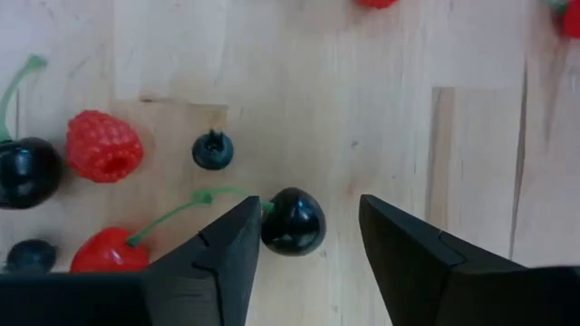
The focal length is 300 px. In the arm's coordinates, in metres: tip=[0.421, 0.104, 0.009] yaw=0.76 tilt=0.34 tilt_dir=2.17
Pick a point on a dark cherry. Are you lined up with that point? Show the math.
Dark cherry: at (292, 220)
Spot straight below the gripper: (316, 212)
Error right in the picture: about -0.009 m
Error up in the picture: about -0.004 m
Picture right, in the arm's axes = (cos(yaw), sin(yaw)) = (cos(0.76), sin(0.76)) = (0.725, 0.689)
Picture up, in the arm's axes = (-sin(yaw), cos(yaw)) = (-0.689, 0.725)
Move = error right * picture right + error up * picture up = -0.009 * (0.725, 0.689) + (-0.004) * (-0.689, 0.725) = (-0.004, -0.009) m
Target = tip + move = (0.421, 0.104) + (-0.004, -0.009) = (0.417, 0.095) m
Distance to move = sqrt((-0.004)^2 + (-0.009)^2) = 0.010 m
Lined up (within 0.02 m)? 0.010 < 0.02, so yes
